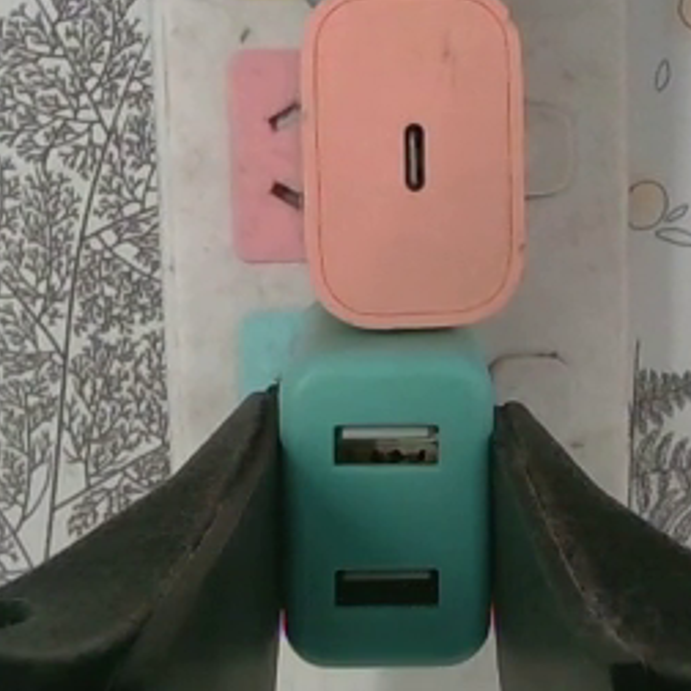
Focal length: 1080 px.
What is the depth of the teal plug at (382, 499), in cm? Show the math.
True span ≈ 4.1 cm
Endpoints: (382, 333), (382, 664)
Apparent span = 664 − 333 = 331 px
Distance = focal length × true span / apparent span = 1080 × 4.1 / 331 = 13.4 cm
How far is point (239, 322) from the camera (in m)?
0.17
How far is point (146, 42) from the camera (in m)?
0.20
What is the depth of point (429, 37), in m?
0.13
